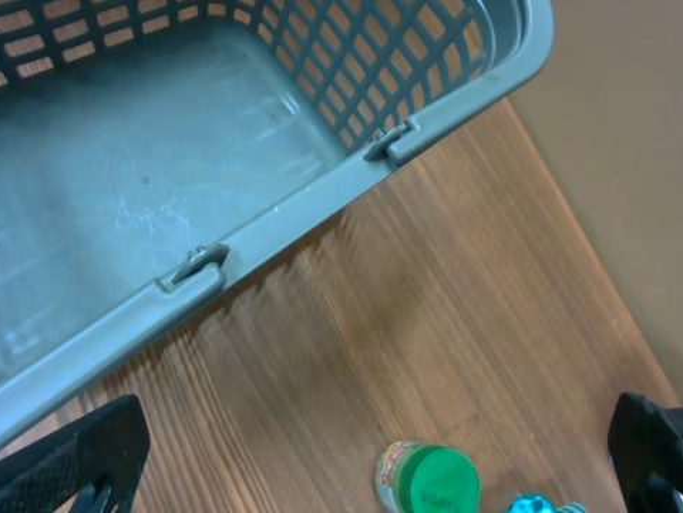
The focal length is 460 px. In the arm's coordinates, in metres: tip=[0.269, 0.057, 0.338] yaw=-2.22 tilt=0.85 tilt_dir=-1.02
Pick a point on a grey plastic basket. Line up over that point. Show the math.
Grey plastic basket: pixel (154, 127)
Spot straight below the gripper: (225, 410)
Offset right in the image ≈ -0.092 m
Offset up in the image ≈ 0.245 m
Image right, in the arm's axes = (cos(yaw), sin(yaw)) = (cos(-2.22), sin(-2.22)) = (-0.605, -0.797)
Image up, in the arm's axes = (-sin(yaw), cos(yaw)) = (0.797, -0.605)
Move = offset right · image right + offset up · image up = -0.092 · (-0.605, -0.797) + 0.245 · (0.797, -0.605) = (0.251, -0.075) m
Target = tip + move = (0.269, 0.057) + (0.251, -0.075) = (0.520, -0.018) m
Length of the move = √(0.251² + (-0.075)²) = 0.262 m
Lined up already (within 0.02 m)? 0.262 ≥ 0.02, so no
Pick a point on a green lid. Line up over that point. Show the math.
Green lid: pixel (441, 483)
Spot straight below the gripper: (225, 410)
Offset right in the image ≈ 0.168 m
Offset up in the image ≈ -0.056 m
Image right, in the arm's axes = (cos(yaw), sin(yaw)) = (cos(-2.22), sin(-2.22)) = (-0.605, -0.797)
Image up, in the arm's axes = (-sin(yaw), cos(yaw)) = (0.797, -0.605)
Move = offset right · image right + offset up · image up = 0.168 · (-0.605, -0.797) + (-0.056) · (0.797, -0.605) = (-0.146, -0.100) m
Target = tip + move = (0.269, 0.057) + (-0.146, -0.100) = (0.123, -0.043) m
Length of the move = √((-0.146)² + (-0.100)²) = 0.177 m
Lined up already (within 0.02 m)? 0.177 ≥ 0.02, so no
